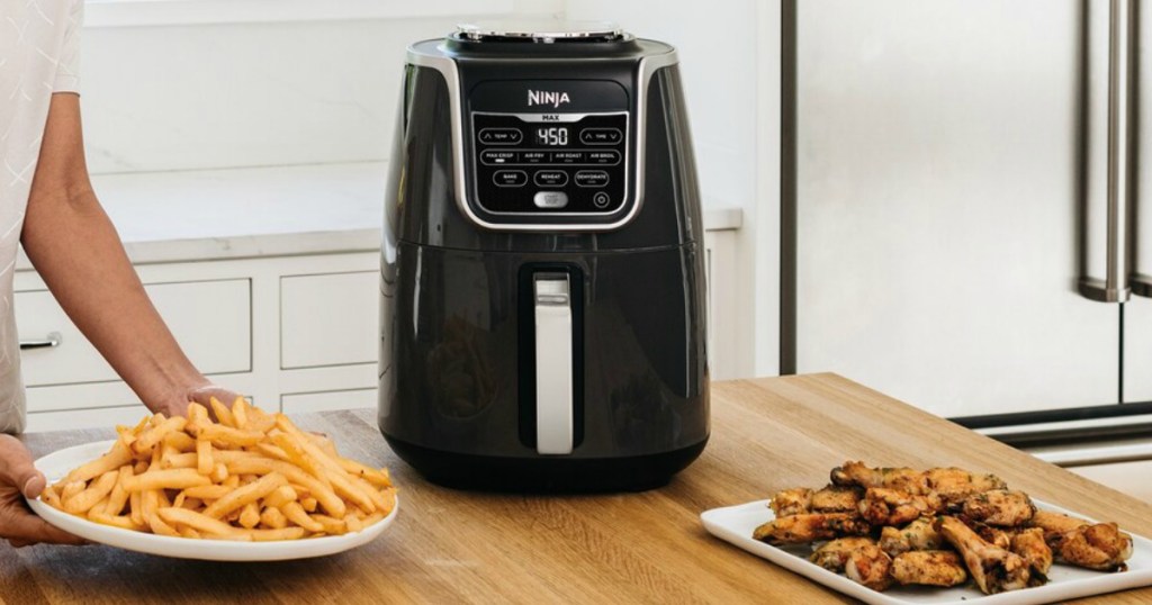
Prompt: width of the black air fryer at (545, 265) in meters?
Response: 0.25 meters.

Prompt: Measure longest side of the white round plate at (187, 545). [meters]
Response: 0.24 meters.

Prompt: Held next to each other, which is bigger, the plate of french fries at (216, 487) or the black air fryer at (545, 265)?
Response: The black air fryer.

